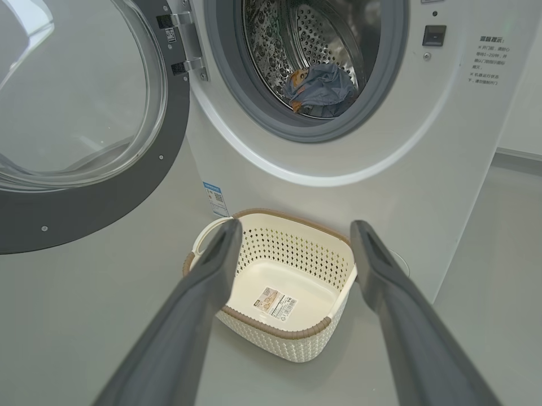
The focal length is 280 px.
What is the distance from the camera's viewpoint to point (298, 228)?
55.1 cm

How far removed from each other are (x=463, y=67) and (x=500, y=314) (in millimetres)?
462

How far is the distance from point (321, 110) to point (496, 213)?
55.4 cm

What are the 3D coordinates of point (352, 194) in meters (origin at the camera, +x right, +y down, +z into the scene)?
(0.132, -0.014, 0.446)

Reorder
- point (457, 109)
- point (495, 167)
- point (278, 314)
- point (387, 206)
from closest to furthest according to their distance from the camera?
point (457, 109), point (387, 206), point (278, 314), point (495, 167)

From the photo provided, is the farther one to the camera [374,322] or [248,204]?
[248,204]

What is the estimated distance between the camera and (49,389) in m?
0.454

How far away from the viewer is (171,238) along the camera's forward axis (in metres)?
0.733

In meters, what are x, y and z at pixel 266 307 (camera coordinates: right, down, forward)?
(-0.009, 0.210, 0.554)

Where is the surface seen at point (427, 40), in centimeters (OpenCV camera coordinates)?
(17.2, -18.0, 28.9)

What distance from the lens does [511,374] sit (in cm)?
40.1

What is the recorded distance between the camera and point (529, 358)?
412mm

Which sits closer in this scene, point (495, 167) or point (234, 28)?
point (234, 28)

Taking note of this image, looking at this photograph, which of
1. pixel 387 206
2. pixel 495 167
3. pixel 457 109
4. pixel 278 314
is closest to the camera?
pixel 457 109

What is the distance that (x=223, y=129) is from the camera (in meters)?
0.546

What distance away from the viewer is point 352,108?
1.253 ft

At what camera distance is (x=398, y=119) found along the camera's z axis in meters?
0.355

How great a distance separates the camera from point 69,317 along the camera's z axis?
0.568 m

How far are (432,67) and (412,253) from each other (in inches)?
11.09

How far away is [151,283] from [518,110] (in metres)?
1.037

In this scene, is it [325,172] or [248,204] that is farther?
[248,204]

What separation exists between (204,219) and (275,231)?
272 mm

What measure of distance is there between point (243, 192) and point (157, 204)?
0.372 metres
